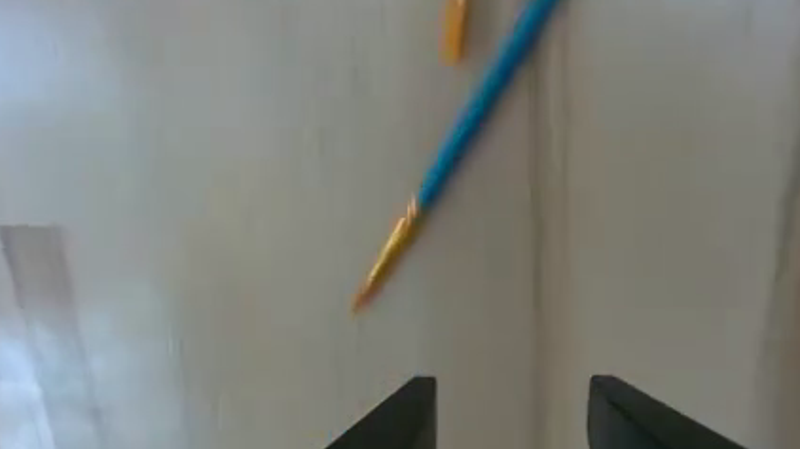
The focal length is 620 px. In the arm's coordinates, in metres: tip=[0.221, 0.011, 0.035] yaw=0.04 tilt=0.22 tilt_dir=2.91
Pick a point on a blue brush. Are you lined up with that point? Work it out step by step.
Blue brush: at (482, 107)
Spot straight below the gripper: (540, 312)
Gap right in the image ≈ -0.015 m
Gap up in the image ≈ 0.051 m
Image right, in the arm's axes = (cos(yaw), sin(yaw)) = (cos(0.04), sin(0.04)) = (0.999, 0.040)
Image up, in the arm's axes = (-sin(yaw), cos(yaw)) = (-0.040, 0.999)
Move = gap right · image right + gap up · image up = -0.015 · (0.999, 0.040) + 0.051 · (-0.040, 0.999) = (-0.017, 0.050) m
New position = tip + move = (0.221, 0.011) + (-0.017, 0.050) = (0.204, 0.061) m
Length of the move = √((-0.017)² + 0.050²) = 0.053 m
Lined up (within 0.02 m)? 0.053 ≥ 0.02, so no
